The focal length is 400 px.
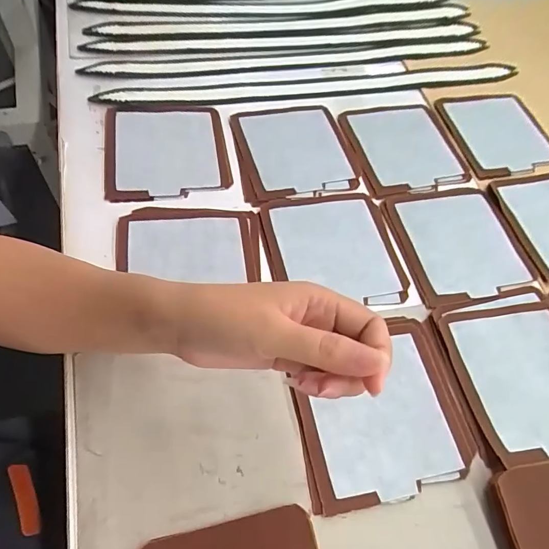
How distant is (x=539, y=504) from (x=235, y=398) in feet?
0.779

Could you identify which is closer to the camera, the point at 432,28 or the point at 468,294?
the point at 468,294

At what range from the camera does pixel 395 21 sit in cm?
59.9

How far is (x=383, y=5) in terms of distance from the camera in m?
0.599

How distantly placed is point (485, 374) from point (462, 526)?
12.4cm

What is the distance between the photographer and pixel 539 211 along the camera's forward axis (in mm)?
460

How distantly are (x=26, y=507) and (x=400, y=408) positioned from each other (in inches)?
13.12

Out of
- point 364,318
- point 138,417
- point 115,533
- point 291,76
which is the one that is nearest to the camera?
point 364,318

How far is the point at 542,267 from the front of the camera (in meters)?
0.422

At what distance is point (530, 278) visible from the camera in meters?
0.414

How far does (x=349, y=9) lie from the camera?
2.019ft

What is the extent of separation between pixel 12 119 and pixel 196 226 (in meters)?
0.393

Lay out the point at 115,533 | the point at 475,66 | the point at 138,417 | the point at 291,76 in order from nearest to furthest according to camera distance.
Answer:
the point at 115,533, the point at 138,417, the point at 291,76, the point at 475,66

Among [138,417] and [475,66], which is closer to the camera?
[138,417]

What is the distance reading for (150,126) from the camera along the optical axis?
45.5 centimetres

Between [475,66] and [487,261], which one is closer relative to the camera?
[487,261]

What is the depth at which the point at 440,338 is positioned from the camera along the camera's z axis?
14.60 inches

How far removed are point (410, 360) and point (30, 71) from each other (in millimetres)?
757

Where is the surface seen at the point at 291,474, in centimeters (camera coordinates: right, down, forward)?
(1.2, 15.2, 29.5)

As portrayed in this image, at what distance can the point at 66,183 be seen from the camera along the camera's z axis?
402mm

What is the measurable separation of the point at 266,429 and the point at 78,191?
0.952 feet

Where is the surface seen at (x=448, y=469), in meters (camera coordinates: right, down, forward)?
(0.133, 0.152, 0.309)

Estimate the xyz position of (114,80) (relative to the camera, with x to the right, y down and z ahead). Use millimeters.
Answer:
(-187, -221, 476)
